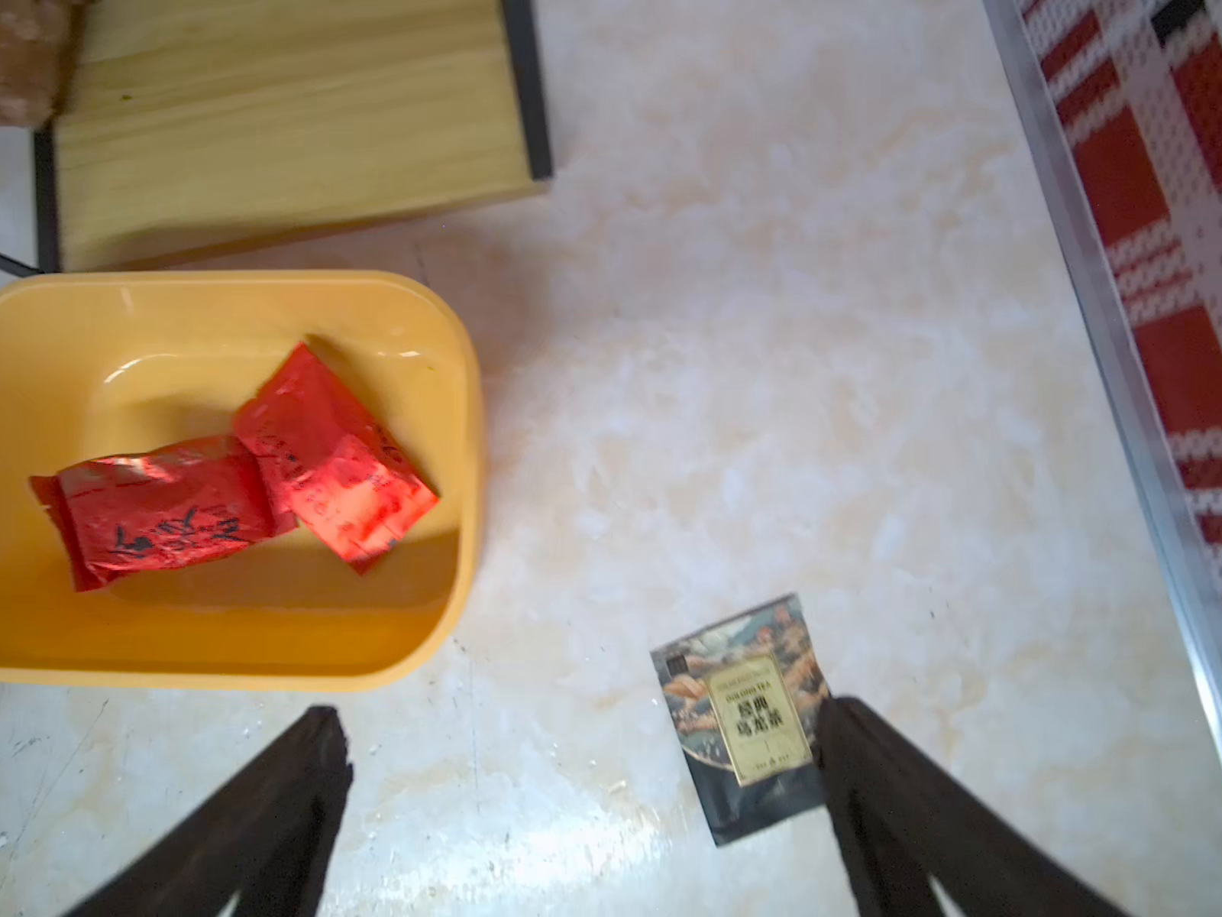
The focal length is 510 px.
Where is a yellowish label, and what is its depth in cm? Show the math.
Position in the image: (754, 708)
Endpoints: (721, 731), (793, 705)
Span in the image = sqrt((793 - 721)^2 + (731 - 705)^2) = 77 px
Real span: about 3.9 cm
Distance from the camera = focal length * real span / span in the image = 510 * 3.9 / 77 = 25.8 cm
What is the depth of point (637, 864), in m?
0.256
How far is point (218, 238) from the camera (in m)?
0.295
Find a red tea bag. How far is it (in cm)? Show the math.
Position in the image: (337, 469)
Endpoints: (258, 392), (402, 537)
Span in the image = sqrt((402 - 258)^2 + (537 - 392)^2) = 204 px
Real span: about 10.4 cm
Distance from the camera = focal length * real span / span in the image = 510 * 10.4 / 204 = 26.0 cm
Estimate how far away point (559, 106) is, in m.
0.307
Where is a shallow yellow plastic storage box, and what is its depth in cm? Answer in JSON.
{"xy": [92, 364], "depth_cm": 27.9}
